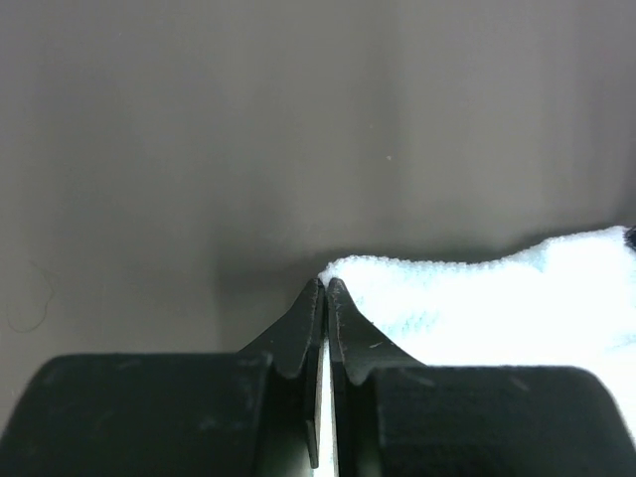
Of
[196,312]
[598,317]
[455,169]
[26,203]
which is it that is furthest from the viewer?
[598,317]

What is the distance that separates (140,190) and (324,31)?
0.10 metres

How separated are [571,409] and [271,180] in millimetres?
129

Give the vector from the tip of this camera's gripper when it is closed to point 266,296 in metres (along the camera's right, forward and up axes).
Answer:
(-0.023, 0.000, -0.003)

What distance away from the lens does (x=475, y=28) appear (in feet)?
0.62

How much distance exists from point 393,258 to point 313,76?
0.275 feet

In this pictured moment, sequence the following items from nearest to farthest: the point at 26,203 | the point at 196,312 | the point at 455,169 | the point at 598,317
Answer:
the point at 26,203 → the point at 196,312 → the point at 455,169 → the point at 598,317

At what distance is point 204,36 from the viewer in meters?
0.14

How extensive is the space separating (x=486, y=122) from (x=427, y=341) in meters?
0.11

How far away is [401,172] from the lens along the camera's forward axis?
174mm

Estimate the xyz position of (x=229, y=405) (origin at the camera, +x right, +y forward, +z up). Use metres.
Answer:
(-0.008, 0.032, -0.014)

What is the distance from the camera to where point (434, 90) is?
0.18 metres

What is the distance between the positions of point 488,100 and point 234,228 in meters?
0.14

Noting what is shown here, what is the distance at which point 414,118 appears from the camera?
0.17 meters

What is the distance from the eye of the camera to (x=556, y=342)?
208 millimetres

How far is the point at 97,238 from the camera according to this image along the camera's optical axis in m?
0.12

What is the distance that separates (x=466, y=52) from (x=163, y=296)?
0.575ft

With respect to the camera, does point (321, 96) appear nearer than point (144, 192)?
No

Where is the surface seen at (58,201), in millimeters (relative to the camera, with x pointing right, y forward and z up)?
(-83, 120, 12)

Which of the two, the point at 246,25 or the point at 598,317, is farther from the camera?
the point at 598,317

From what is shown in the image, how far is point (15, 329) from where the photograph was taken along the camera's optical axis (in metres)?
0.12

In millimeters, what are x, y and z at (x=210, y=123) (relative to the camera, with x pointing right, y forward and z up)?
(-40, 138, 41)

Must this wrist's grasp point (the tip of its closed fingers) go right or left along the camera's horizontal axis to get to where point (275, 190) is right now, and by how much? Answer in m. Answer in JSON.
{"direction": "left", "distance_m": 0.019}

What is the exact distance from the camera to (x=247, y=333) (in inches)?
5.79

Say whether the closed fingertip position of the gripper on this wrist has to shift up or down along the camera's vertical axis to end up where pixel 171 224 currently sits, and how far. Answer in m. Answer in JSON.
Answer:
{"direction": "up", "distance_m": 0.024}

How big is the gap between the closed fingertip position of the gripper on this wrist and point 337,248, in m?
0.02
